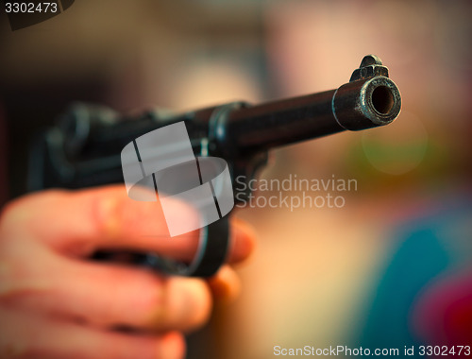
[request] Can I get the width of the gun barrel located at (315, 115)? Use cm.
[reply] 1.4 cm
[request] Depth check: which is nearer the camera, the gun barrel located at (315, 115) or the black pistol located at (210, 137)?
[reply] the gun barrel
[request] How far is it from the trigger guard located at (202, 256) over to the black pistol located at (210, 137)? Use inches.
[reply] 1.9 in
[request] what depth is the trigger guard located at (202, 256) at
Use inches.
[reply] 9.7 in
